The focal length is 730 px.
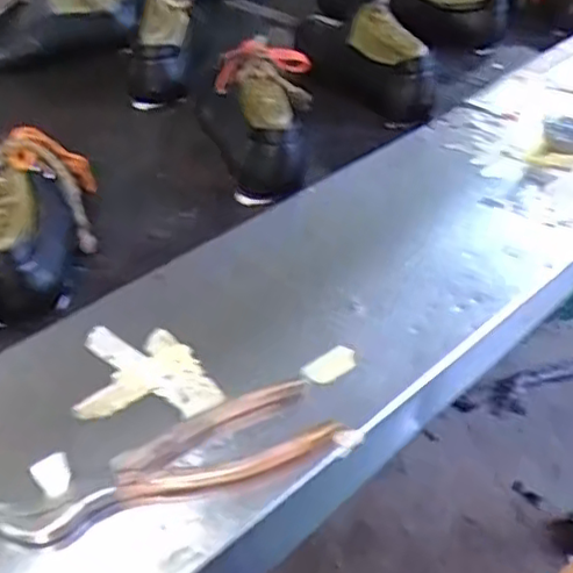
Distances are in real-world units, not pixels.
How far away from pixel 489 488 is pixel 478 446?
70 mm

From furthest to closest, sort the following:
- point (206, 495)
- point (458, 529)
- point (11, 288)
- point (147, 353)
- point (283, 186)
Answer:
point (458, 529) → point (283, 186) → point (11, 288) → point (147, 353) → point (206, 495)

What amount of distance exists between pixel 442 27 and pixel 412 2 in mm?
50

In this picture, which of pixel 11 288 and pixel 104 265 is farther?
pixel 104 265

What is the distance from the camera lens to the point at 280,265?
22.01 inches

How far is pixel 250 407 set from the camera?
458 mm

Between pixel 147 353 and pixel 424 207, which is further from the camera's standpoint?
pixel 424 207

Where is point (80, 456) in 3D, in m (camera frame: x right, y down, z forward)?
(-0.122, 0.101, 0.437)

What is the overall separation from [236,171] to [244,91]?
7.8cm

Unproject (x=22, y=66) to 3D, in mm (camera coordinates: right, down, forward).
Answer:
(-353, -294, 969)

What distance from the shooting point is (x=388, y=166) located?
26.63 inches

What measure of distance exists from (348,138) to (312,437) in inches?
17.96

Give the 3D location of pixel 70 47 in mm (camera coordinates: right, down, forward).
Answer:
(-290, -321, 970)

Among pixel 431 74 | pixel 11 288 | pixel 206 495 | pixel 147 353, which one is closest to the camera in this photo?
pixel 206 495

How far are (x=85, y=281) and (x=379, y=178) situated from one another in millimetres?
274

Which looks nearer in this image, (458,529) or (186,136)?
(186,136)

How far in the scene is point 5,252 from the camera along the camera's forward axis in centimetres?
54.3

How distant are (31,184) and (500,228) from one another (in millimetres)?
388

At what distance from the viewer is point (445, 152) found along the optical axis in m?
0.698

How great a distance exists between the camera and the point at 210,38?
1000mm

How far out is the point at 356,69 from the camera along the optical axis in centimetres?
82.7

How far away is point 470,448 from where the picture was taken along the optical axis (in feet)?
3.691

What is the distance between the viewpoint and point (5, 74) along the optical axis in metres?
0.968
